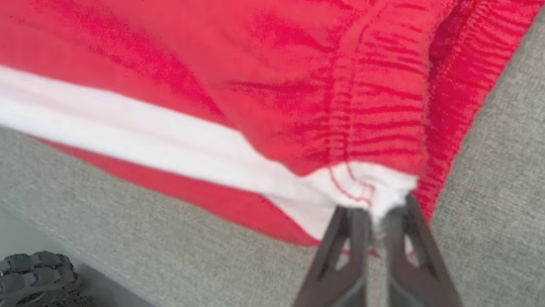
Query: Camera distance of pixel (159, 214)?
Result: 19.6 cm.
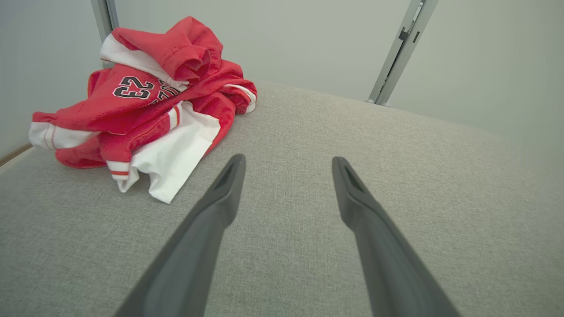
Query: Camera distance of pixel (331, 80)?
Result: 81.2 cm.
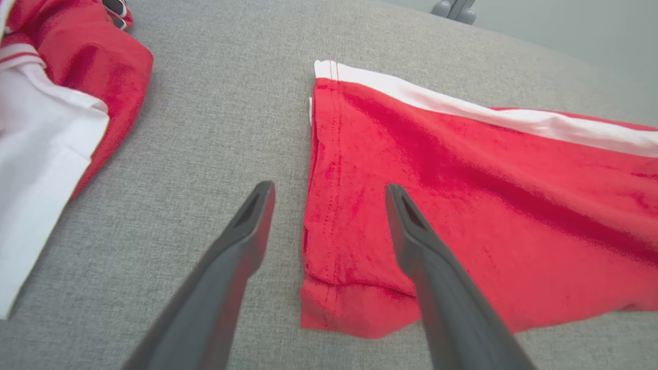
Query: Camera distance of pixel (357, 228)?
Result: 15.5 cm.
